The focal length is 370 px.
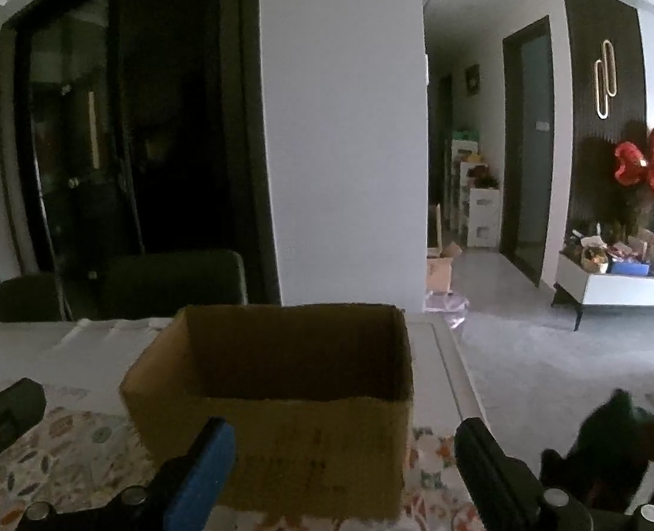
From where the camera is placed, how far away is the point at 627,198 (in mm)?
1817

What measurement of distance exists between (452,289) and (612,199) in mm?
1364

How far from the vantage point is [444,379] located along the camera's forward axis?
1.540 ft

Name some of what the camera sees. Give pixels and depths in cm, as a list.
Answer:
- gold wall ornament (606, 81): 158.3 cm
- hallway door (528, 149): 268.8 cm

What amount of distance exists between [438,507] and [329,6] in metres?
1.466

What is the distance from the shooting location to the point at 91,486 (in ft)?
1.006

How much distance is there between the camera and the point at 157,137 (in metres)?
1.470

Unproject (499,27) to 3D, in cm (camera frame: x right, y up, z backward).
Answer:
(154.5, 233.1, -265.3)

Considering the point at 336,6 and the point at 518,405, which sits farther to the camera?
the point at 518,405

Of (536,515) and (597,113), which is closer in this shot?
(536,515)

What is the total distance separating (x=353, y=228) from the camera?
55.43 inches

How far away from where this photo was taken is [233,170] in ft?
4.808

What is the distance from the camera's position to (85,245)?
164.2 cm

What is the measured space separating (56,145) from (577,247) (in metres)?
3.003

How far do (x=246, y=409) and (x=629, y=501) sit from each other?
1.615ft

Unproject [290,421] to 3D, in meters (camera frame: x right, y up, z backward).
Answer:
(-0.026, -0.105, -0.232)

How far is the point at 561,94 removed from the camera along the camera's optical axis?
1873mm

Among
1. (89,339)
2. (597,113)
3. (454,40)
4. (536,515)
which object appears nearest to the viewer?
(536,515)
